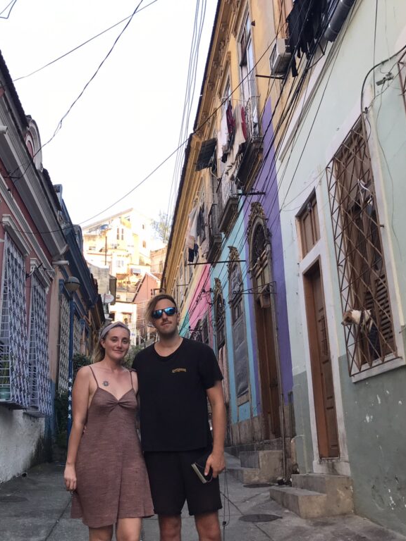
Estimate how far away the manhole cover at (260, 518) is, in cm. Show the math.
Endpoints: (239, 519), (281, 516)
Physical size: about 39.0 cm
Size in pixels = sqrt((281 - 239)^2 + (519 - 516)^2) = 42 px
Focal length: about 560 px
Depth = focal length * physical size / size in pixels = 560 * 39.0 / 42 = 520.0 cm
